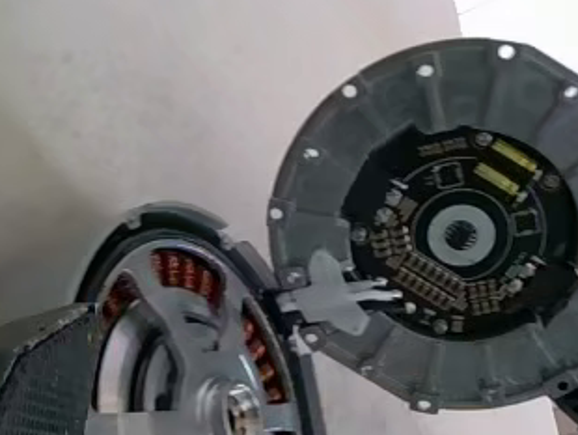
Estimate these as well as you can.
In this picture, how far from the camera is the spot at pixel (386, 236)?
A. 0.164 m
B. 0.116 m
A.
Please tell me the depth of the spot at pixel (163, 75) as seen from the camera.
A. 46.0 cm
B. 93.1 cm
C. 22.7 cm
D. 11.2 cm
C.
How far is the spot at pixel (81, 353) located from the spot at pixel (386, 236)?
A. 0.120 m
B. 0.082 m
B.
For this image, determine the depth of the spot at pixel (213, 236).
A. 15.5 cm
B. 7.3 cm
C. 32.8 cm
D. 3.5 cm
A.
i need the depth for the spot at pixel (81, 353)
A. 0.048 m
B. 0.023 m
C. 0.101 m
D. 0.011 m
C.
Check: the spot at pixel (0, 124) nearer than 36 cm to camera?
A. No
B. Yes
B.
